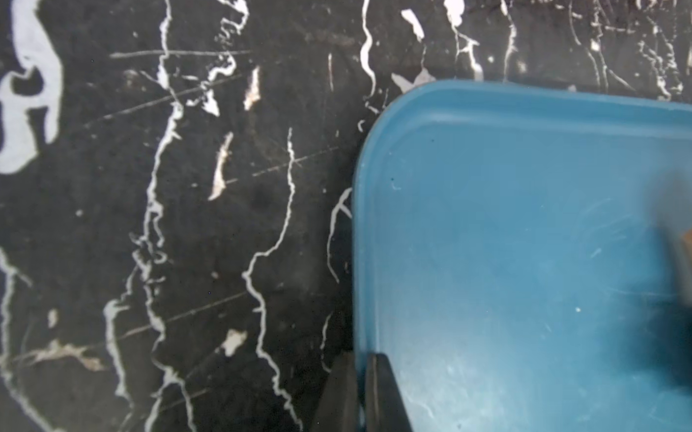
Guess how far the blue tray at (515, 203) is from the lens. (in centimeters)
Approx. 11.3 centimeters.
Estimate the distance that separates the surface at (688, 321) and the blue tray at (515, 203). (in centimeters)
Approx. 9.0 centimeters.
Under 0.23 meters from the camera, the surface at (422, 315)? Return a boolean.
True
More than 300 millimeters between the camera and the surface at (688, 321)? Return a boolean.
False
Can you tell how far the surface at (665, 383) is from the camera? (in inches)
Approx. 4.9 inches.
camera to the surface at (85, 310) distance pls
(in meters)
Approx. 0.087 meters.
